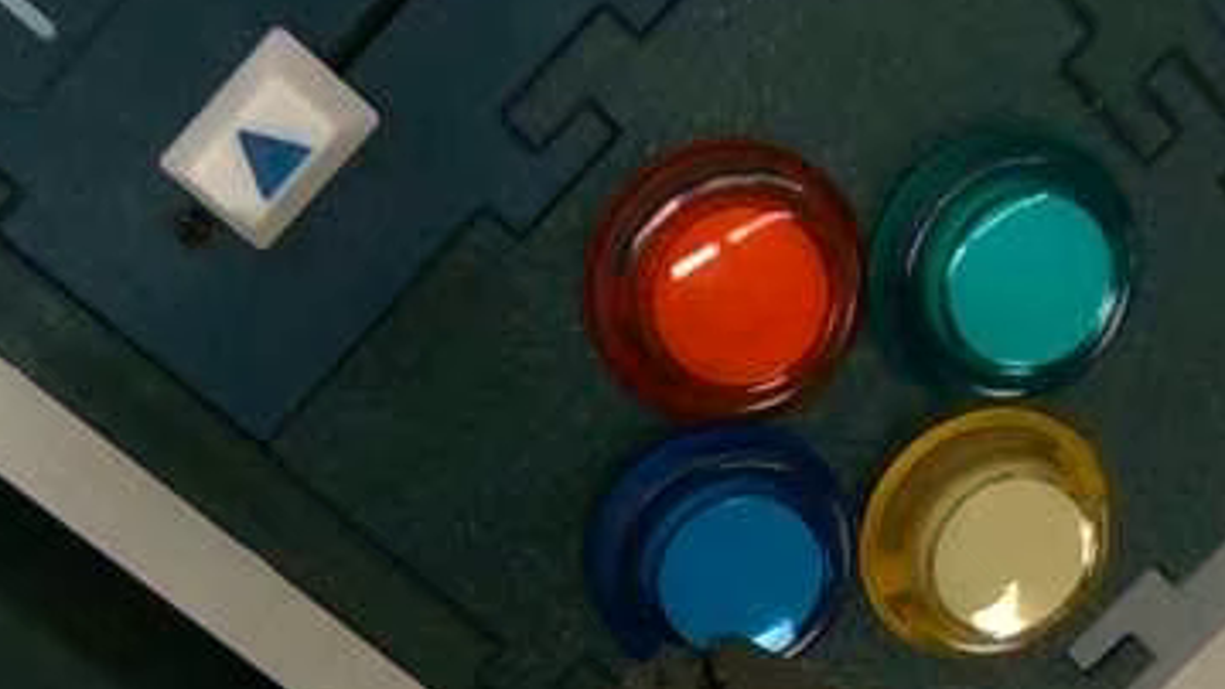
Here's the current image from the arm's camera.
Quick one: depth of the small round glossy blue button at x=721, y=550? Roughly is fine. Roughly 17 cm.
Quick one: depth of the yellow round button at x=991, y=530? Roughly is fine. Roughly 18 cm.
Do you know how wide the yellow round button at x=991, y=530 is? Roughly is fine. 3 cm or so.
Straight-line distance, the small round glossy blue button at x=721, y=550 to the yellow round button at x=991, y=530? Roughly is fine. They're about 3 cm apart.
